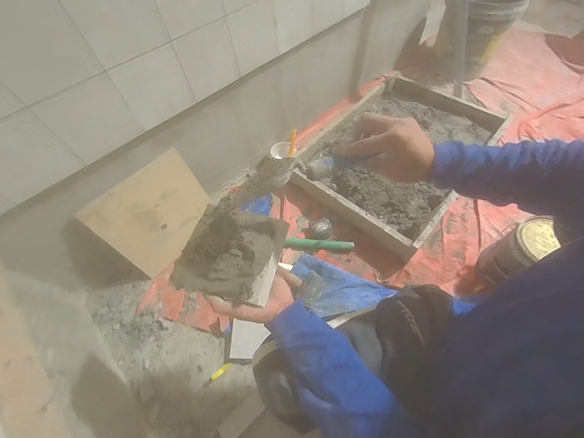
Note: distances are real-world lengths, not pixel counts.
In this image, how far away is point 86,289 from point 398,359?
902mm

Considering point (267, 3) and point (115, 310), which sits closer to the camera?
point (267, 3)

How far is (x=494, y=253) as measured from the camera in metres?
0.708

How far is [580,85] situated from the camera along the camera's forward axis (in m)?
1.173

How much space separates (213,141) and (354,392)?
0.756 meters

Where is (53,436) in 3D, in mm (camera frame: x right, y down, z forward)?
(-352, 321, 388)

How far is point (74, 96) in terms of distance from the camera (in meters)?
0.516

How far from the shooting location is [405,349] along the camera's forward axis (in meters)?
0.427

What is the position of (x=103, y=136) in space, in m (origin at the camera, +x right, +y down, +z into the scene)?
(-0.419, -0.184, 0.584)

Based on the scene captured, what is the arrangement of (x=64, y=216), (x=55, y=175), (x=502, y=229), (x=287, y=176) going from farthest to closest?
(x=502, y=229)
(x=64, y=216)
(x=55, y=175)
(x=287, y=176)

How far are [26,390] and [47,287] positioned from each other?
1.269ft

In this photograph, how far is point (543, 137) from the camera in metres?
1.051

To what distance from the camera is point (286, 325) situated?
1.220 ft

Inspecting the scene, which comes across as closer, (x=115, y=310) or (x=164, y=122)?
(x=164, y=122)

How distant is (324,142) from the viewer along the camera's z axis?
1.034 meters

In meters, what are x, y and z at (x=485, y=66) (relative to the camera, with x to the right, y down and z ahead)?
(0.958, -0.754, 1.298)

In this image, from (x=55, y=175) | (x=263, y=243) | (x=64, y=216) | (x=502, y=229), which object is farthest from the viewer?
(x=502, y=229)

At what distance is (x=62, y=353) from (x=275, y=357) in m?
0.522

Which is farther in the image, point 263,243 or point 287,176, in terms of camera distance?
point 263,243

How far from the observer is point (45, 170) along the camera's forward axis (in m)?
0.545

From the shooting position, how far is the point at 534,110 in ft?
3.768

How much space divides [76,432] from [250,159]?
834 mm

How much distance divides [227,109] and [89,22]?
37.0 cm
